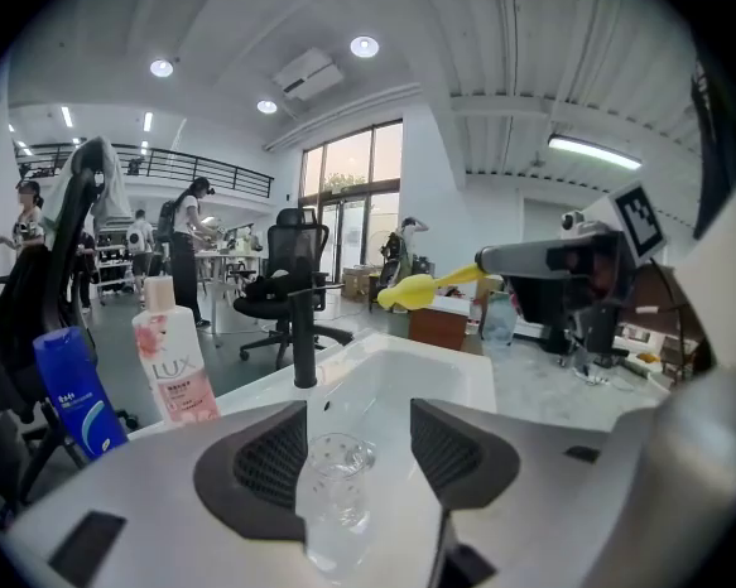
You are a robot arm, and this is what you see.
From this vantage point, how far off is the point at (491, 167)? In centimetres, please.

I'd estimate 262.8 centimetres.

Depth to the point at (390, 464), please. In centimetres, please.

About 27.9 centimetres from the camera.

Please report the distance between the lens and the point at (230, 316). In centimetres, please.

The depth is 199.7 centimetres.

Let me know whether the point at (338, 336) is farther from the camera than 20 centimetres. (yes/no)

yes

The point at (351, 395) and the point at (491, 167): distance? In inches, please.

Roughly 155.5 inches.

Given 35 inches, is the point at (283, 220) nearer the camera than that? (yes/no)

no

